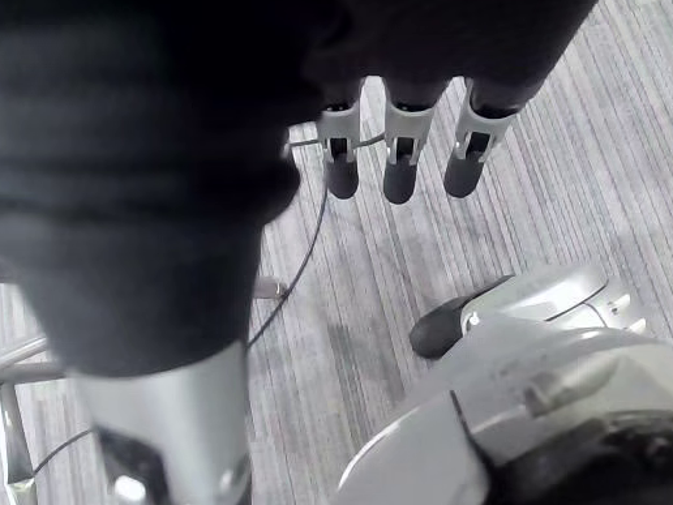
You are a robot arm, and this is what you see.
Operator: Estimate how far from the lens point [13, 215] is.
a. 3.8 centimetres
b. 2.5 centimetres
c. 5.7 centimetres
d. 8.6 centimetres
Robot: c
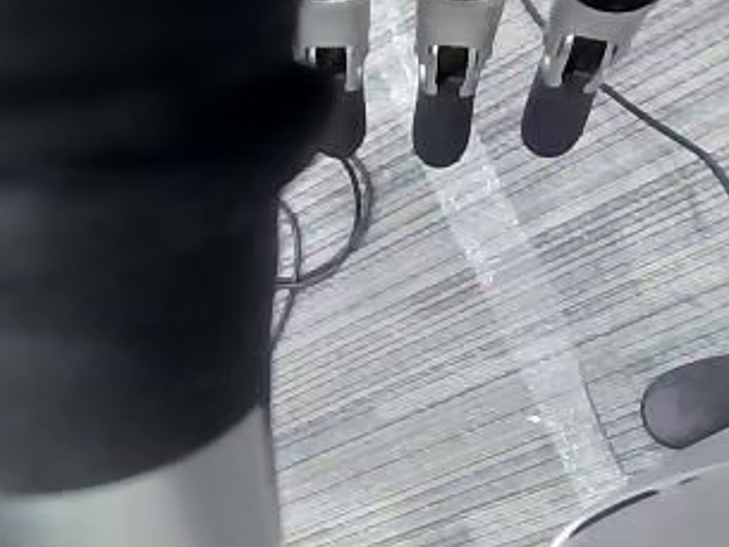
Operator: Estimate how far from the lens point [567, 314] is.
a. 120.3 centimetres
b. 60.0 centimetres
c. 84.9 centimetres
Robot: b
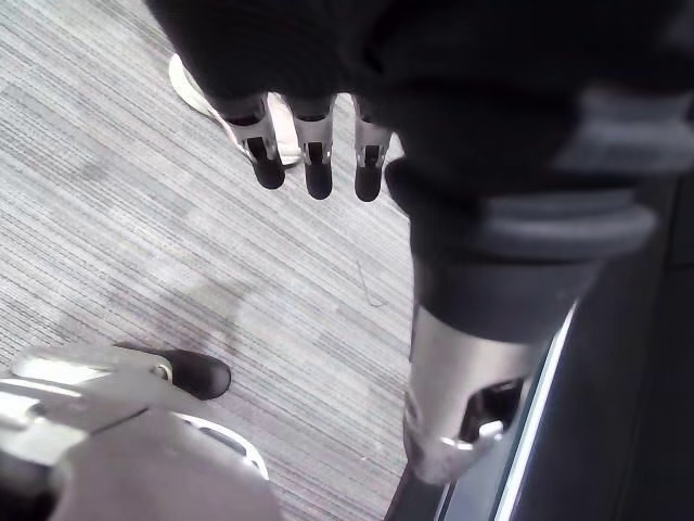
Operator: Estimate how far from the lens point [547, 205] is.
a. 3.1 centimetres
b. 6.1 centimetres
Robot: b
